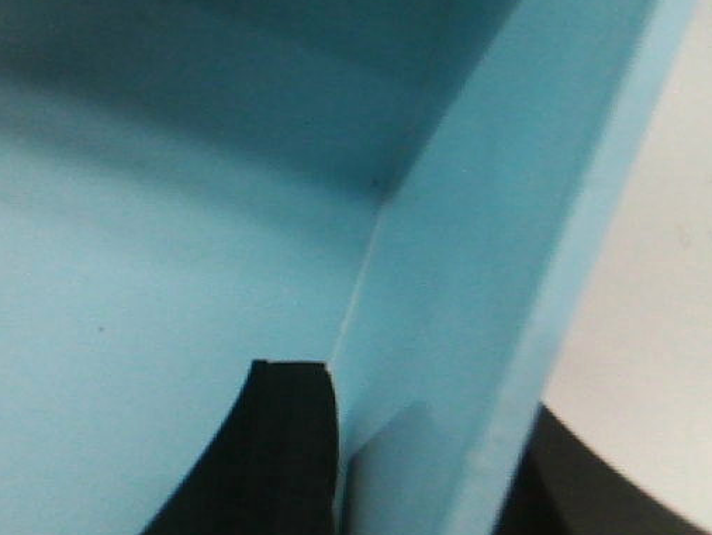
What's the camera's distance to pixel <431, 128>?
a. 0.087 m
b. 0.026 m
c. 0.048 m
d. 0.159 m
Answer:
d. 0.159 m
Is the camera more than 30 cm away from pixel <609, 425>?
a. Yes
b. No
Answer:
b. No
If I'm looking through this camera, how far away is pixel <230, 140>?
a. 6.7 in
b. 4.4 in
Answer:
a. 6.7 in
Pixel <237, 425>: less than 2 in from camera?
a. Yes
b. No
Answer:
b. No
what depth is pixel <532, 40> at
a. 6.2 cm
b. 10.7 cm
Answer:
b. 10.7 cm
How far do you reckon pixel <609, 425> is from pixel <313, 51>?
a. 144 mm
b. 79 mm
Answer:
a. 144 mm
